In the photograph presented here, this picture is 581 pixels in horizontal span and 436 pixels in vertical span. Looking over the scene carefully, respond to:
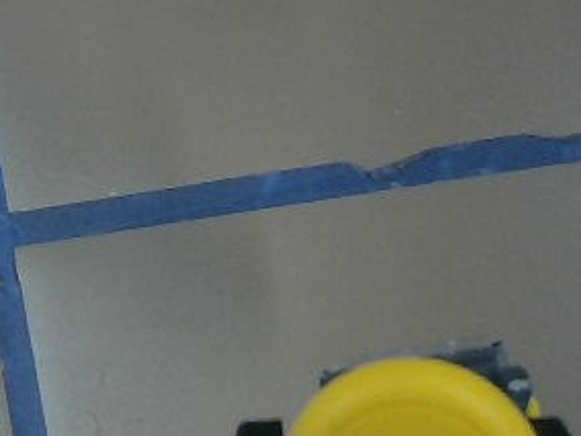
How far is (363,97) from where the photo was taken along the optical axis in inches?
10.43

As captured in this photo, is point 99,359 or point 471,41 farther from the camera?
point 99,359

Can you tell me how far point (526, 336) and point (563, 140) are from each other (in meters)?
0.057

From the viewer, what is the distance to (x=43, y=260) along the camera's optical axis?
280 mm

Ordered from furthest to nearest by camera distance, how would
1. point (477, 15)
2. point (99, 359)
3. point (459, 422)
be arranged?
point (99, 359) > point (477, 15) > point (459, 422)

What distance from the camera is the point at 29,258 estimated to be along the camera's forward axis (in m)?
0.280

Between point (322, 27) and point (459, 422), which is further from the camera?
point (322, 27)

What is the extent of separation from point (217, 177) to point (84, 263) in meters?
0.046

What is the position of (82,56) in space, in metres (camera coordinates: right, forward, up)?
(-0.059, 0.270, 0.046)

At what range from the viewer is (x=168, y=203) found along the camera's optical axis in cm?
27.4

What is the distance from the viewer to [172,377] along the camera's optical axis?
282mm

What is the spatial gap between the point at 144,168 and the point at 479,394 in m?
0.153

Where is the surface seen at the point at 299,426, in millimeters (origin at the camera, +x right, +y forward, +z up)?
(1, 146, -31)

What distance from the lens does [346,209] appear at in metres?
0.270

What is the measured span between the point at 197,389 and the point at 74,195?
0.066m

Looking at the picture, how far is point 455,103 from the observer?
0.263m

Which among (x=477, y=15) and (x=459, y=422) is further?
(x=477, y=15)

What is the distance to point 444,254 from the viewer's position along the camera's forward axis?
270 mm

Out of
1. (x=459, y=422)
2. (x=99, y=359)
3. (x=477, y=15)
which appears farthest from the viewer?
(x=99, y=359)

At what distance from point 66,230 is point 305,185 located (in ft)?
0.231

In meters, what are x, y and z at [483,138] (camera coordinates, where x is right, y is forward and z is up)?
(0.054, 0.264, 0.022)

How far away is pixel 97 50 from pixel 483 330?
13.5cm

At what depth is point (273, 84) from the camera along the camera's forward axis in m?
0.267
